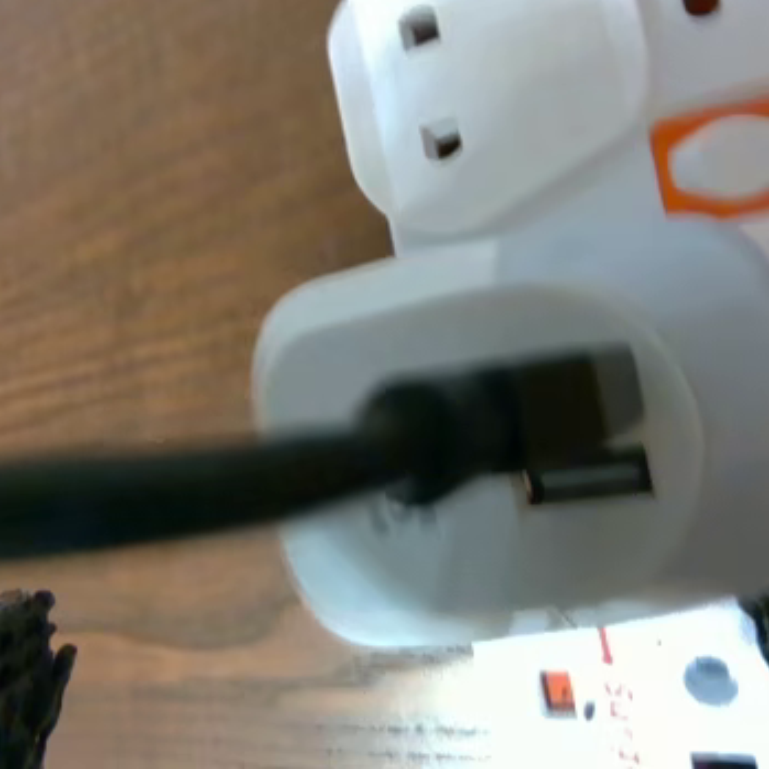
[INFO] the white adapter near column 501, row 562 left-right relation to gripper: Right.
